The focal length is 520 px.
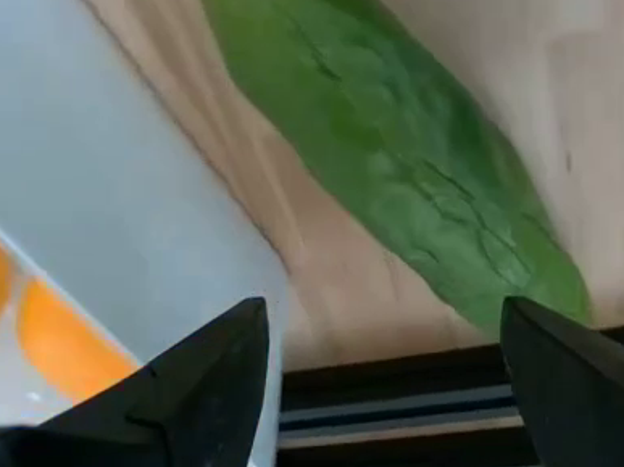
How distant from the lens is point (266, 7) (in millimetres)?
121

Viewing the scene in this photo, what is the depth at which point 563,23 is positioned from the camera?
140 millimetres

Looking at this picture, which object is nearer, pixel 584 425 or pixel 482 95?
pixel 584 425

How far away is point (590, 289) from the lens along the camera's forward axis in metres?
0.188

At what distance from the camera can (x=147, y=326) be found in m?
0.117

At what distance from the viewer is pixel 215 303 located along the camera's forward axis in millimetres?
145

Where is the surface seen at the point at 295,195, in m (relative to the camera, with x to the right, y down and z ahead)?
(-0.005, -0.013, 0.182)

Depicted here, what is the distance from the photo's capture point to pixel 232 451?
8.1 centimetres

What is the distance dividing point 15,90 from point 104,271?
41mm

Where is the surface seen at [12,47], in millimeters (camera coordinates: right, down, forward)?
(-64, -40, 115)

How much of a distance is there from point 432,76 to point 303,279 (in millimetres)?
100

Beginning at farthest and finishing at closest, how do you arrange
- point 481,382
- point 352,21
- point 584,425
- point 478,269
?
point 481,382 → point 478,269 → point 352,21 → point 584,425

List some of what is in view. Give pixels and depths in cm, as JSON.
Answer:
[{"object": "black frame rail", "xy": [444, 454], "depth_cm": 23.6}, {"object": "green cucumber", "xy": [395, 150], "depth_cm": 13.0}]

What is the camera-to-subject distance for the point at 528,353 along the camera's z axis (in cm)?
9.0

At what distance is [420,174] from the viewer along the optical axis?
133mm

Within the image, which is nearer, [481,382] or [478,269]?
[478,269]

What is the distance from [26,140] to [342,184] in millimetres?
74

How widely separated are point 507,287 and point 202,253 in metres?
0.088
